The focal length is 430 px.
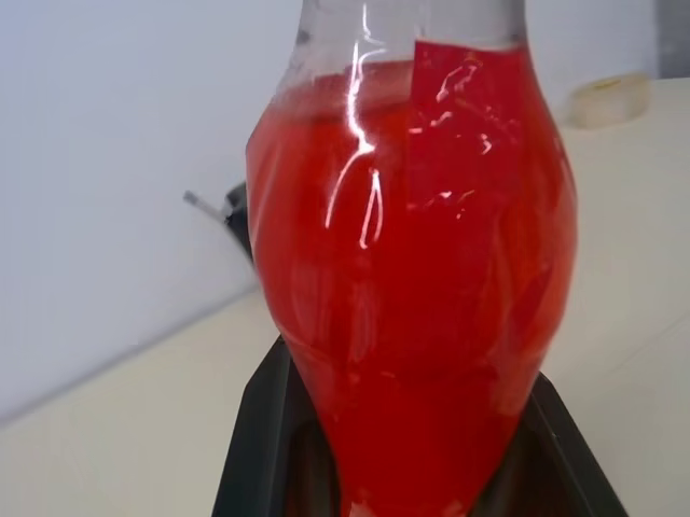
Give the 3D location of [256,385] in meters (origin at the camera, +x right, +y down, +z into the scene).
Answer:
(-0.014, 0.020, 0.068)

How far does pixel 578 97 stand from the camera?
0.712m

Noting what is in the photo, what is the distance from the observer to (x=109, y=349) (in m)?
0.543

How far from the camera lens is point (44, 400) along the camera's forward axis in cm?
53.3

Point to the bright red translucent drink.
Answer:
(410, 280)

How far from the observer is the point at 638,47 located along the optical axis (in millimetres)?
785

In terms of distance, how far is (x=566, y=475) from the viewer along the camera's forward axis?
0.189 ft

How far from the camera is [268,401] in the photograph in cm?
6.4

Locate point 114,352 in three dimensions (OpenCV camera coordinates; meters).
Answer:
(-0.298, 0.120, 0.547)

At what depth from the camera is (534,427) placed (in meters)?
0.065

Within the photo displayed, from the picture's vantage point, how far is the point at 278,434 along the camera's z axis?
0.059 metres

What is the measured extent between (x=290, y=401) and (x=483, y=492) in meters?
0.033
